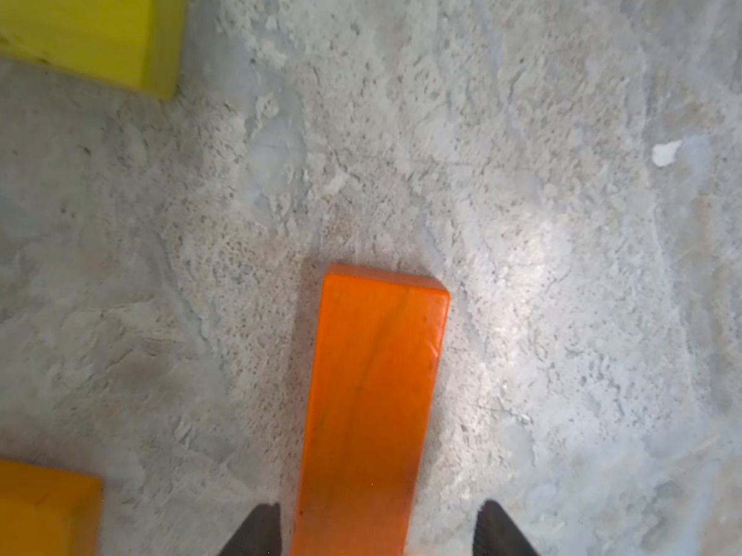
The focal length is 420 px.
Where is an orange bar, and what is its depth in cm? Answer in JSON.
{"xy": [368, 438], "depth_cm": 9.7}
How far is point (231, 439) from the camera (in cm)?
10.8
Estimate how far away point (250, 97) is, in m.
0.092
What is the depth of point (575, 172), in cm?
10.1
